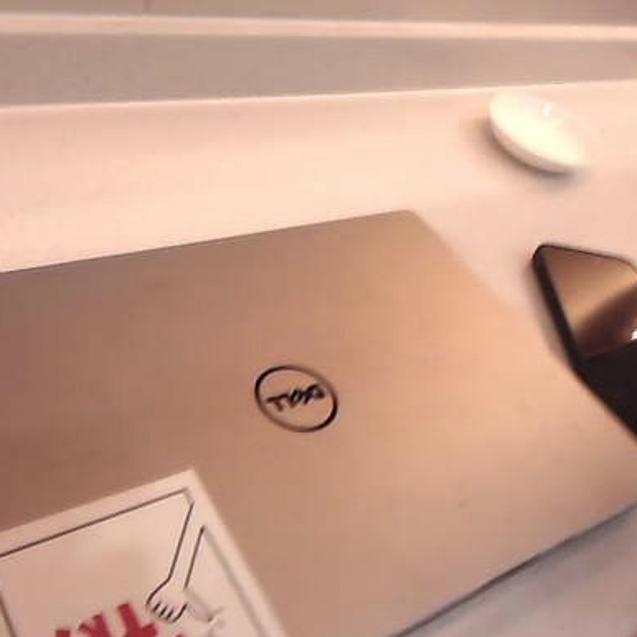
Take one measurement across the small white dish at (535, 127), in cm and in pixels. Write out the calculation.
Real size: about 9.4 cm
Opposite edges: (491, 115), (593, 153)
Apparent size = sqrt((593 - 491)^2 + (153 - 115)^2) = 109 px
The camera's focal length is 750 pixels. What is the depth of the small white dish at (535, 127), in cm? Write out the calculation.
Distance from the camera = focal length * real size / apparent size = 750 * 9.4 / 109 = 64.7 cm
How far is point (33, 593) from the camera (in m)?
0.256
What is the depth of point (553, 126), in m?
0.650
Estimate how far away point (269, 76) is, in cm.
55.3
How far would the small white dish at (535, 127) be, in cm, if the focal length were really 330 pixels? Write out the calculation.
Distance from the camera = focal length * real size / apparent size = 330 * 9.4 / 109 = 28.5 cm
